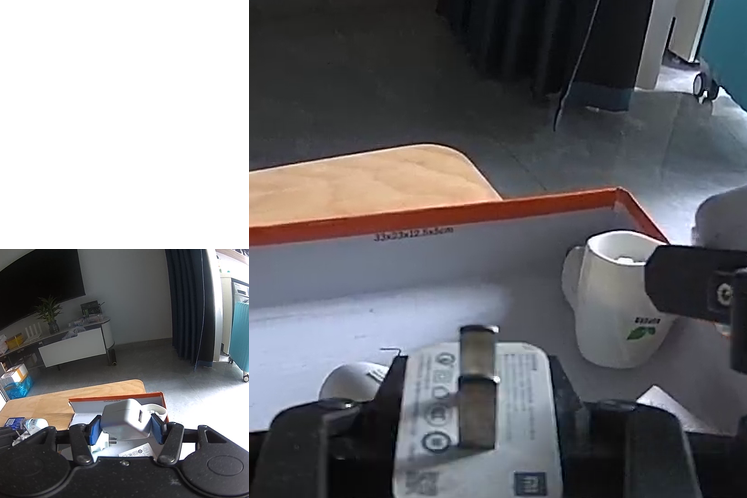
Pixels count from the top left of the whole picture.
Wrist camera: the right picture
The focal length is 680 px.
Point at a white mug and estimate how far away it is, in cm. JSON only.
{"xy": [621, 304], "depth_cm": 28.7}
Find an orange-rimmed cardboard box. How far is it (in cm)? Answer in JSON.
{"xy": [388, 235], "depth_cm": 31.5}
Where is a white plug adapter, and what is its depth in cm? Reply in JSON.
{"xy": [475, 449], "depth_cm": 9.7}
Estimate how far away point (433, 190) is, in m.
0.42
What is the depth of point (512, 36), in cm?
132.9
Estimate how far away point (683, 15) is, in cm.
159.4
